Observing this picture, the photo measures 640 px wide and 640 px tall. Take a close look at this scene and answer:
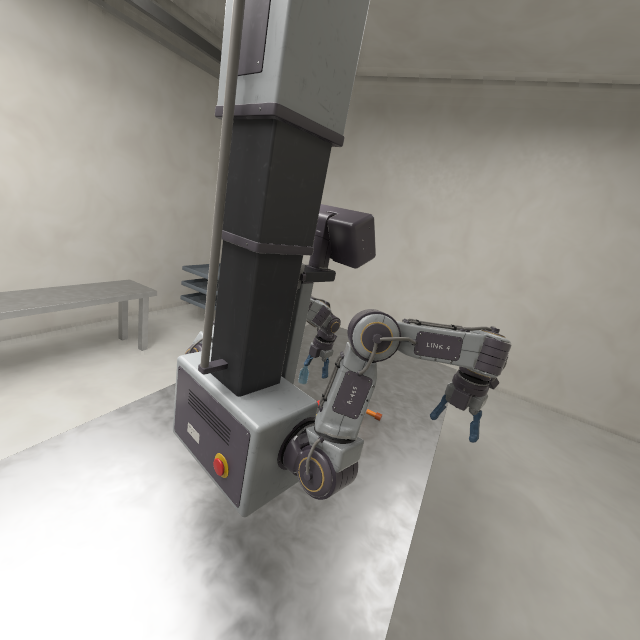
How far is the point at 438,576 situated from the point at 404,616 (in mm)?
302

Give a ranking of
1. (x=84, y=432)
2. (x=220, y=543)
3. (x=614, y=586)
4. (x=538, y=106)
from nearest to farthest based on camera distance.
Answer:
(x=220, y=543) < (x=84, y=432) < (x=614, y=586) < (x=538, y=106)

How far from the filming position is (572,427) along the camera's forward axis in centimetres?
342.8

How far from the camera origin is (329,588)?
71.4 cm

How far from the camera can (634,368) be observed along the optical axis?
3.287 meters

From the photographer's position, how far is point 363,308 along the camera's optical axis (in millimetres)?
4494

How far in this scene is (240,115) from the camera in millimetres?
478

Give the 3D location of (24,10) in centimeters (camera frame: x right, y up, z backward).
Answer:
(-211.9, 222.0, -232.4)

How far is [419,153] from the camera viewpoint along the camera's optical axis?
3.784 m

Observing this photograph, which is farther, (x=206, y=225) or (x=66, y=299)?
(x=206, y=225)

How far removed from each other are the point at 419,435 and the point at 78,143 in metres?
3.589

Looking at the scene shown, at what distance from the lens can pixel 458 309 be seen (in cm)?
393.5

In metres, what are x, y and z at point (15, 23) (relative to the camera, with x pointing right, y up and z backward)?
(-2.167, 2.110, -2.306)

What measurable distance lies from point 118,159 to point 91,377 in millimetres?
2122

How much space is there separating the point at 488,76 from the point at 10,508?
4557 mm

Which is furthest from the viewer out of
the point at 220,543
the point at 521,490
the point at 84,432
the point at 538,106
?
the point at 538,106

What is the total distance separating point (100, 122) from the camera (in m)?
2.949

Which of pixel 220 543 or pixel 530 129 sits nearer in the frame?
pixel 220 543

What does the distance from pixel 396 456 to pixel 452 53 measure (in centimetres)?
362.7

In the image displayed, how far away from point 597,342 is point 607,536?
78.83 inches

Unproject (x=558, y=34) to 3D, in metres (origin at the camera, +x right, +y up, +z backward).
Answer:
(1.808, 2.164, -2.456)

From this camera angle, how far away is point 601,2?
2.075 metres

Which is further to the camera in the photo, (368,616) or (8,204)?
(8,204)
